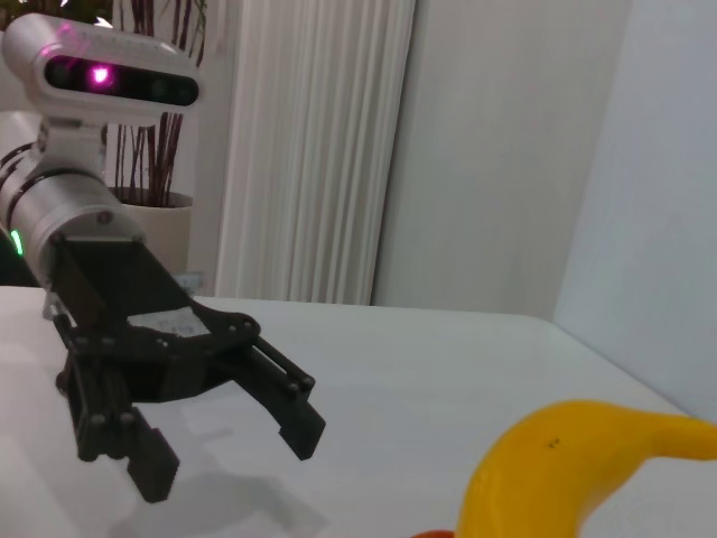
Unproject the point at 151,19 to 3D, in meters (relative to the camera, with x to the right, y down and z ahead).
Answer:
(-0.595, -0.697, 1.903)

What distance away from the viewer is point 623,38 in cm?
69.8

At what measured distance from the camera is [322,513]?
359 millimetres

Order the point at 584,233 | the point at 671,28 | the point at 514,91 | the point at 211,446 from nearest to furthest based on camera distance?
the point at 211,446 → the point at 671,28 → the point at 584,233 → the point at 514,91

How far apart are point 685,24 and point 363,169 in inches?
44.38

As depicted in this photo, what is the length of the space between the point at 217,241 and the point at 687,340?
1.329 meters

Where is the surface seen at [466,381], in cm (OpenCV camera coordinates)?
(8.3, 9.2, 56.2)

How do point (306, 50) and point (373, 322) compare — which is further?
point (306, 50)

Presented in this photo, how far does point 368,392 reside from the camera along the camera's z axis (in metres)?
0.514

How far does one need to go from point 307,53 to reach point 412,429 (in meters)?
1.272

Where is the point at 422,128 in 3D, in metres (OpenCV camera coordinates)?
(0.128, -0.319, 1.524)

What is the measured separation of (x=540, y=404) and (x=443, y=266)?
0.840m

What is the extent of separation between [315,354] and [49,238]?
284 millimetres

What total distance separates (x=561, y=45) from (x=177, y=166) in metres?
1.558

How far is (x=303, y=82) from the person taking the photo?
158.7cm

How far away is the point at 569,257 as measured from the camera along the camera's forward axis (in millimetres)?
751

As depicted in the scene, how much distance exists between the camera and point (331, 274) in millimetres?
1795

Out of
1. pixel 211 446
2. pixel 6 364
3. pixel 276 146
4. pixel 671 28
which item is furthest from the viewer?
pixel 276 146

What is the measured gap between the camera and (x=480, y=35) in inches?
50.22

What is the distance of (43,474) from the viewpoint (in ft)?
1.172

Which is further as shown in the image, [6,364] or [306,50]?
[306,50]

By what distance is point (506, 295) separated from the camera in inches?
43.24
